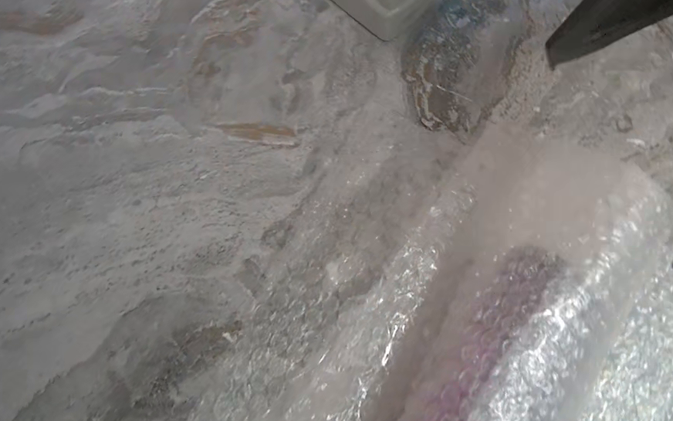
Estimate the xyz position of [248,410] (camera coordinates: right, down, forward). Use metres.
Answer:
(-0.041, 0.092, 0.285)

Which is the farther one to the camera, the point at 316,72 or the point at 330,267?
the point at 316,72

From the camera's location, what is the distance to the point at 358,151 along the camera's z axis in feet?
1.06

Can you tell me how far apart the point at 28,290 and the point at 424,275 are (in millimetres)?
206

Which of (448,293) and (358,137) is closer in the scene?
(448,293)

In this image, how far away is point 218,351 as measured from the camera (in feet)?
0.96

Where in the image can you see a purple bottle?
(468, 359)

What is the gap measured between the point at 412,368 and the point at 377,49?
190 millimetres

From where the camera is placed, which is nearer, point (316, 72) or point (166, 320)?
point (166, 320)

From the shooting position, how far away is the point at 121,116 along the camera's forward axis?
33.4 cm

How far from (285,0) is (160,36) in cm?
8.2

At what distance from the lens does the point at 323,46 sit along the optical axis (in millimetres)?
345

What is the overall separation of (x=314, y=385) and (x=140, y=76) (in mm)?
203

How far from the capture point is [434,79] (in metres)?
0.34

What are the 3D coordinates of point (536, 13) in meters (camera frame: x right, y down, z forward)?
(0.146, -0.135, 0.350)

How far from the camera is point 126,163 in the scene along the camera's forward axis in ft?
1.07

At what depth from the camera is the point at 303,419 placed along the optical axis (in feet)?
0.93

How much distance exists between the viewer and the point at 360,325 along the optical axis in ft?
0.96
